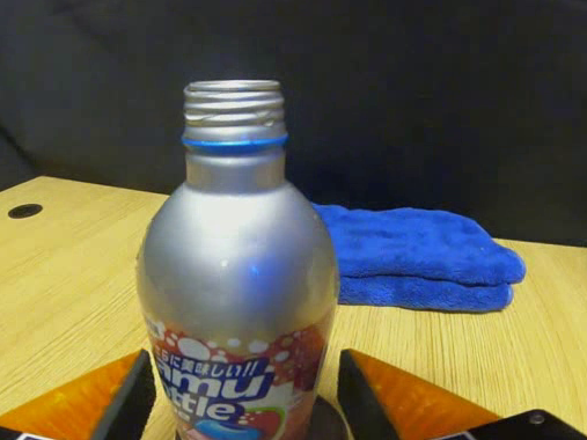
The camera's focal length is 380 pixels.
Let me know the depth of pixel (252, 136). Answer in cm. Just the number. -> 9.2
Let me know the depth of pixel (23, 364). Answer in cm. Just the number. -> 21.7
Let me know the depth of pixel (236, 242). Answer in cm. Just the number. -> 9.5
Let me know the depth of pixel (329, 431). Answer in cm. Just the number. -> 18.0
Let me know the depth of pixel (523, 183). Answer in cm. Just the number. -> 33.5
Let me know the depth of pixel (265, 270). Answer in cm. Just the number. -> 9.5
